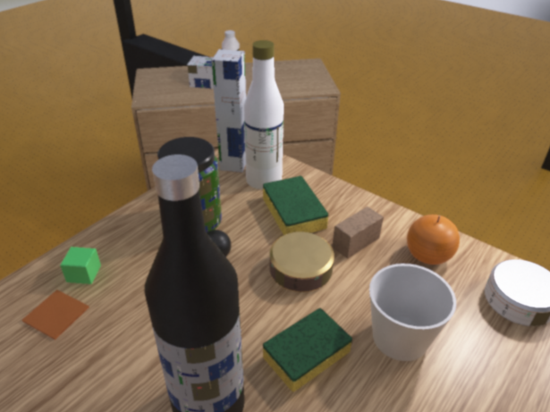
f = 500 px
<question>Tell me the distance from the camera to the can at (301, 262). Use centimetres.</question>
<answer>Approximately 63.4 cm</answer>
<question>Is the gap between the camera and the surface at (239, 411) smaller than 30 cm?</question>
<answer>No</answer>
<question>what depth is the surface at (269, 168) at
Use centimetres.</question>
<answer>Approximately 78.5 cm</answer>
